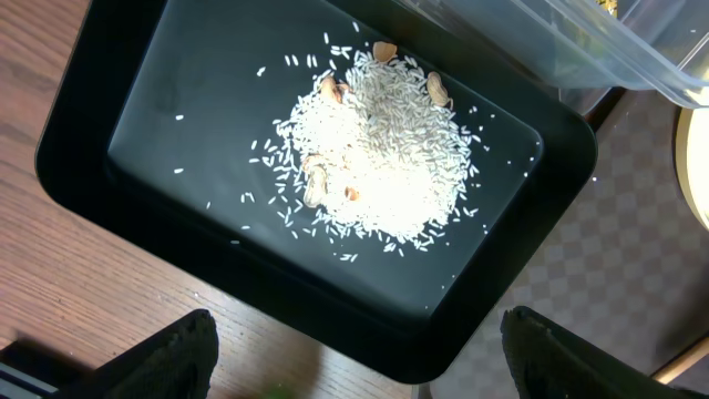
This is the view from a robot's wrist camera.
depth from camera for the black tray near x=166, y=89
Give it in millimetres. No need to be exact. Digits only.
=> 226
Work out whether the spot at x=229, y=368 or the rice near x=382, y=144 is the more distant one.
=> spot at x=229, y=368
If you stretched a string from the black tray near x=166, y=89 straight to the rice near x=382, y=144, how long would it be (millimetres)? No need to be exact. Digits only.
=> 141
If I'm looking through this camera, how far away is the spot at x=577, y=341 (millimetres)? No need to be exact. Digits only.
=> 72
